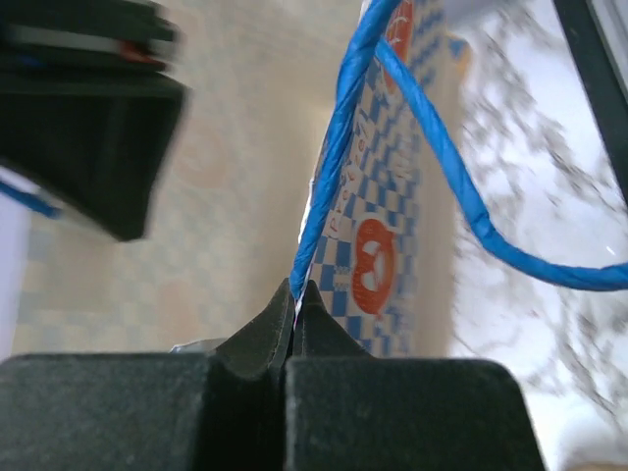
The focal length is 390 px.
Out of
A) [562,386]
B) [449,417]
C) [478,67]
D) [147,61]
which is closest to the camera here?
[449,417]

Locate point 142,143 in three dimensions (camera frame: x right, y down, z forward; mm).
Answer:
(-66, -37, 145)

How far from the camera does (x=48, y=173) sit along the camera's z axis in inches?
4.86

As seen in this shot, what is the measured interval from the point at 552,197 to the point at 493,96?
0.553 feet

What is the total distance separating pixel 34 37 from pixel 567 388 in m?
0.492

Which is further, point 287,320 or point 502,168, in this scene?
point 502,168

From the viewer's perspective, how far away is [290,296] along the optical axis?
12.1cm

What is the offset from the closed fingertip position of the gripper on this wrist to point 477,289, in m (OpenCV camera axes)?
(0.204, 0.042, 0.322)

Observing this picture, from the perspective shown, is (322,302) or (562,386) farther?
(562,386)

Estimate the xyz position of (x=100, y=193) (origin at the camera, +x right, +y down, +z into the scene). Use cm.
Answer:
(-8.2, -1.8, 14.5)

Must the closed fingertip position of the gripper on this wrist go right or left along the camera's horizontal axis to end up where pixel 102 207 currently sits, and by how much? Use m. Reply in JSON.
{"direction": "left", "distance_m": 0.078}

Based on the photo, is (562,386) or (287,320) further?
(562,386)

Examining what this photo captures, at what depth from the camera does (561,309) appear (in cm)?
41.6

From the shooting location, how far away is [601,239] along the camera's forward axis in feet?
1.355

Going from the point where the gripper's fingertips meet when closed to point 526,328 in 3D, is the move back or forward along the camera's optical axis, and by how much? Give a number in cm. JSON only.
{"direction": "forward", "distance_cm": 28.1}

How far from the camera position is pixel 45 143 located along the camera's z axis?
0.382 feet

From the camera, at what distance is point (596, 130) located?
443 mm

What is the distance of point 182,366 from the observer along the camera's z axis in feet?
0.110

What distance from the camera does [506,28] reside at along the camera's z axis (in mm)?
537

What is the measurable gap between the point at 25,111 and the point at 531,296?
47.5 cm

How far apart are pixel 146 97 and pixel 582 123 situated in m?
0.502

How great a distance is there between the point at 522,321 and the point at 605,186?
0.175 m

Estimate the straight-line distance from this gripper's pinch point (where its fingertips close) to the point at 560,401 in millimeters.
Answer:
388

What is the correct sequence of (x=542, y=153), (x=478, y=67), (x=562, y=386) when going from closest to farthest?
(x=562, y=386) → (x=542, y=153) → (x=478, y=67)

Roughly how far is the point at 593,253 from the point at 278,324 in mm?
443

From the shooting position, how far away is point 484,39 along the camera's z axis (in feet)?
1.815

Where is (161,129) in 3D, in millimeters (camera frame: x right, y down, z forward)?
(-59, -42, 146)
